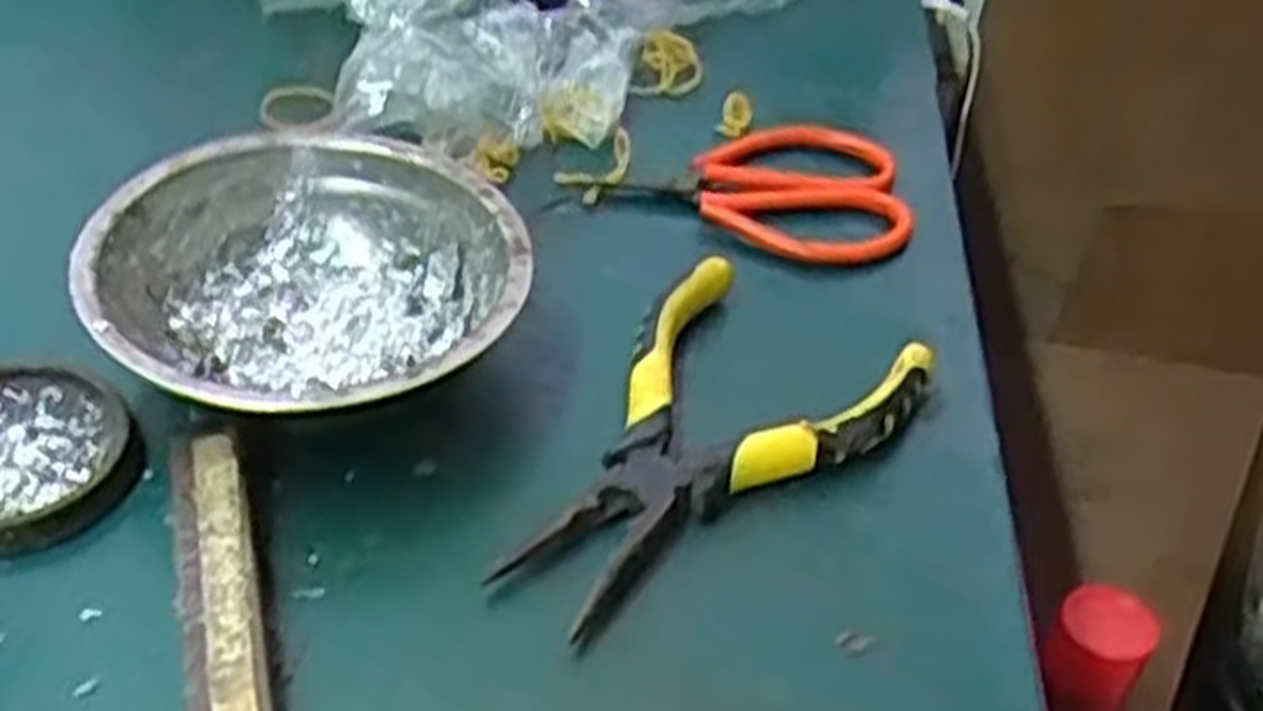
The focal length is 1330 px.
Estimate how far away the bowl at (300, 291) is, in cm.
39.7
